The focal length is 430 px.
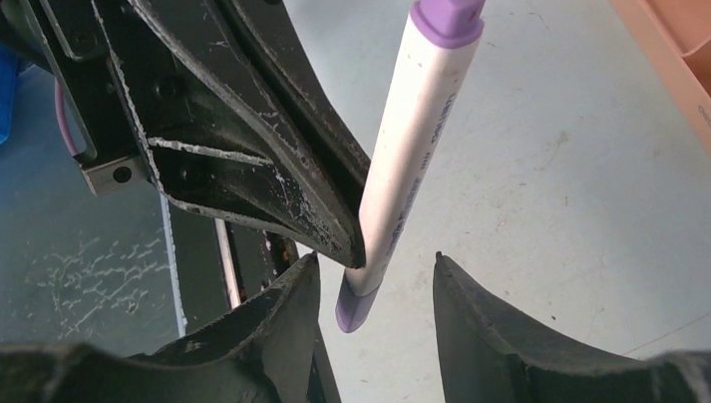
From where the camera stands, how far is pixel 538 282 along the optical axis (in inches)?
12.98

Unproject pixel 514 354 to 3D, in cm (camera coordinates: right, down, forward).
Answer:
(2.5, 2.4, 6.6)

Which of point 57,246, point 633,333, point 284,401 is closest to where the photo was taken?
point 284,401

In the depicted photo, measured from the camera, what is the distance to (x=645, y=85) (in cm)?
34.3

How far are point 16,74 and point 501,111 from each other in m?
0.828

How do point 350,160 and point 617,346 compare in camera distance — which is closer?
point 350,160

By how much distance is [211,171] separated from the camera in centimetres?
15.5

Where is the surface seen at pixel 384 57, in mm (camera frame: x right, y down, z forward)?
(32, -155, 466)

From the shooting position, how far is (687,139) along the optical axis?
1.041 feet

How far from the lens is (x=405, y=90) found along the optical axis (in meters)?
0.077

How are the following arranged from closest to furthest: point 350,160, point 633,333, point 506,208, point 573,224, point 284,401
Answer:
1. point 284,401
2. point 350,160
3. point 633,333
4. point 573,224
5. point 506,208

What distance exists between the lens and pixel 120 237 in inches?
21.37

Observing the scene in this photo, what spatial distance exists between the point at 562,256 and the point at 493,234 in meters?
0.057

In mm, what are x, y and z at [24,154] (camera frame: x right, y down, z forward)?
(-514, -73, 697)

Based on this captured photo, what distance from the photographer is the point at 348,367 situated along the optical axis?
14.69 inches

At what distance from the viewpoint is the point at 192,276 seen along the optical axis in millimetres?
473

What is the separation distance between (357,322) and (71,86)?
11.9 centimetres

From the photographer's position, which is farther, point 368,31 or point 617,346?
point 368,31

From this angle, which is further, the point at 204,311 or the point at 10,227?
the point at 10,227

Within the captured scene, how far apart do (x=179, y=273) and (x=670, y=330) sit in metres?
0.459

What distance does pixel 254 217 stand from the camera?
0.139 meters

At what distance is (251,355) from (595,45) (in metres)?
0.414

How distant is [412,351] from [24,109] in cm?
75.8
